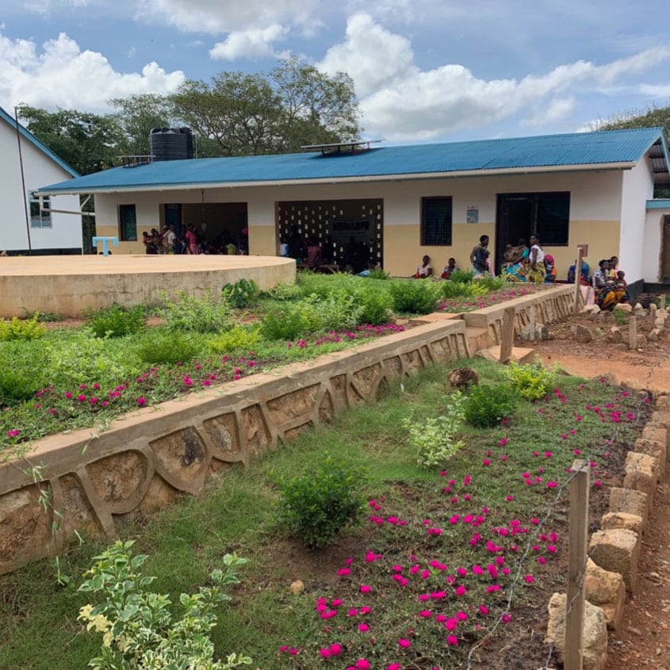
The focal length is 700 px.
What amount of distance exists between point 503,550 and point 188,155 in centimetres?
2528

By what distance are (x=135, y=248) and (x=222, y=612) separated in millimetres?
20175

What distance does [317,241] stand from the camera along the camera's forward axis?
66.6 ft

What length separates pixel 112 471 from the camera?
349 cm

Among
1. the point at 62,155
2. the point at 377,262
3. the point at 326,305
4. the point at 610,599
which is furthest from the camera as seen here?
the point at 62,155

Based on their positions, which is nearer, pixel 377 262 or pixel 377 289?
pixel 377 289

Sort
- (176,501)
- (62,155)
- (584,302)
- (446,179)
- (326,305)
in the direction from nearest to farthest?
(176,501) < (326,305) < (584,302) < (446,179) < (62,155)

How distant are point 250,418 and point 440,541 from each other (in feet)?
4.99

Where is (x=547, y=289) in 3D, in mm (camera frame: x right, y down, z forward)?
(3675, -782, 12133)

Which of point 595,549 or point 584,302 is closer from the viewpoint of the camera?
point 595,549

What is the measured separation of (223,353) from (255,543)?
7.52ft

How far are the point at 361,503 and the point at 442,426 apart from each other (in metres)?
1.52

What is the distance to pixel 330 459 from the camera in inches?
146

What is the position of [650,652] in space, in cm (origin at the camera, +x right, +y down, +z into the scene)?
(132, 133, 293)

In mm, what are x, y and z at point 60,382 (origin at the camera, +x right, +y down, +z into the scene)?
(-1679, 291, 4293)

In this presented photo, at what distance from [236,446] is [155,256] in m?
9.84

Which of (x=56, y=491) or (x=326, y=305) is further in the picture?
(x=326, y=305)

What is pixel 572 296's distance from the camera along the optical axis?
42.0 ft

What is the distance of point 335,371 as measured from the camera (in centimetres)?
541

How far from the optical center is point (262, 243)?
1931 cm

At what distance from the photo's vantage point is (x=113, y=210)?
2231cm

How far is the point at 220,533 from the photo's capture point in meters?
3.59

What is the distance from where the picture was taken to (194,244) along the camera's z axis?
20234 millimetres
